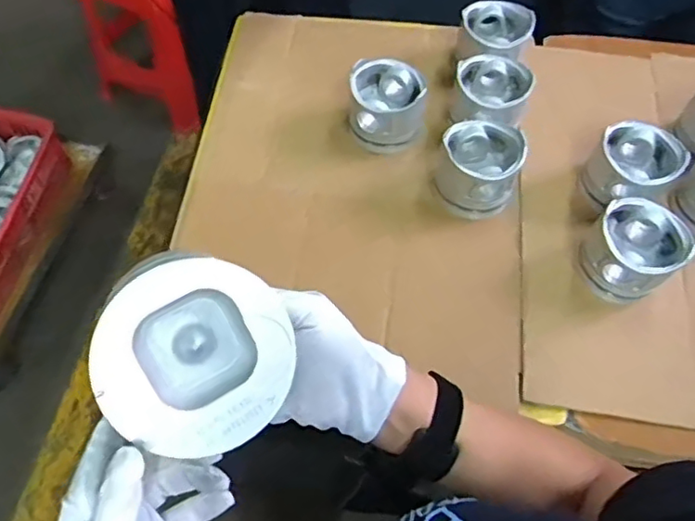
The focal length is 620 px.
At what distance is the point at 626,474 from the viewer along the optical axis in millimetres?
427

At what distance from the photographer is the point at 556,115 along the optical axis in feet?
3.202

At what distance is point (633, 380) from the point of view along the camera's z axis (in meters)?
0.725

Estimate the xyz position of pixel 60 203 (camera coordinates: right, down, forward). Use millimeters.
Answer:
(-749, -149, 1605)

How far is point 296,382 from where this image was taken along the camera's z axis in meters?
0.393

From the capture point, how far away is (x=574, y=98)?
3.259 ft

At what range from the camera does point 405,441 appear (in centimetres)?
41.4

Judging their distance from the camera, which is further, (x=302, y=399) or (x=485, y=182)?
(x=485, y=182)

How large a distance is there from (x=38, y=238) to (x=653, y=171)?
141.3cm

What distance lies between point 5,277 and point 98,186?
34.5cm

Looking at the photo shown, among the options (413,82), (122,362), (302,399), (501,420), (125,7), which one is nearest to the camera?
(122,362)

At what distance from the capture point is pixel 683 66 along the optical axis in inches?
38.13

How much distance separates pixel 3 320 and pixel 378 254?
1.127m

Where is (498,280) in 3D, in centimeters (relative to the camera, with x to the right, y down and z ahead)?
(18.4, 2.4, 75.6)

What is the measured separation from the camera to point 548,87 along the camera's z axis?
1.013 m

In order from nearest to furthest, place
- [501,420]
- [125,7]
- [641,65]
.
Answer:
[501,420]
[641,65]
[125,7]

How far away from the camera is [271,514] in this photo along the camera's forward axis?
1359mm

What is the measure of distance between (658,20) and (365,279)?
3.263 feet

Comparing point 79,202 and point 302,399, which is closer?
point 302,399

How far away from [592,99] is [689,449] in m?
0.553

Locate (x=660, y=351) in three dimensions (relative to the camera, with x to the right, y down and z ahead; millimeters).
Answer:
(368, 108, 733)

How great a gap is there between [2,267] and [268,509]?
0.814 m
